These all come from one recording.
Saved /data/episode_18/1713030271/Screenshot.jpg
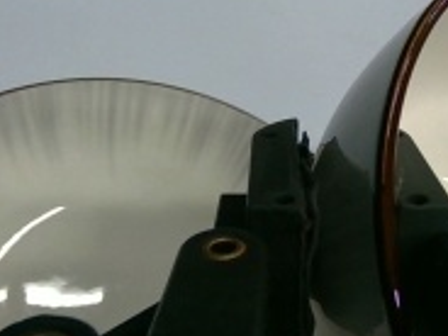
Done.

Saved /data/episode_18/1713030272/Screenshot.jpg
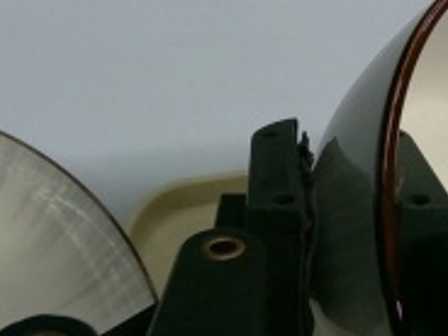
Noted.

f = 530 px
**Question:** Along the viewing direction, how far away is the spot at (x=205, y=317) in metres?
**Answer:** 0.060 metres

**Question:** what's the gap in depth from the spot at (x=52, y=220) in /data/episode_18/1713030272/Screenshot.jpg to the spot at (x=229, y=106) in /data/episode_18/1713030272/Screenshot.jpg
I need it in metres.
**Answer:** 0.075 metres

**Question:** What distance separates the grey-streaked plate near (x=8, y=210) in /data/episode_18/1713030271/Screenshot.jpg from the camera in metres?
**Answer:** 0.182 metres

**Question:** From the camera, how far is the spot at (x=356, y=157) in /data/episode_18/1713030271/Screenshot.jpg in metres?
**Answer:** 0.087 metres

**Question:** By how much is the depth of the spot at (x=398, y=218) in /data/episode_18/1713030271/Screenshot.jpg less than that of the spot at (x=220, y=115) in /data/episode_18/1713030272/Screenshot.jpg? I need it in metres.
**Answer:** 0.167 metres

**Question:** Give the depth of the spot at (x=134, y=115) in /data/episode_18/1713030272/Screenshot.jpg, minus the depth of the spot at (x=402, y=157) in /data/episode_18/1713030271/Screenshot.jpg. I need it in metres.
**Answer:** 0.138 metres

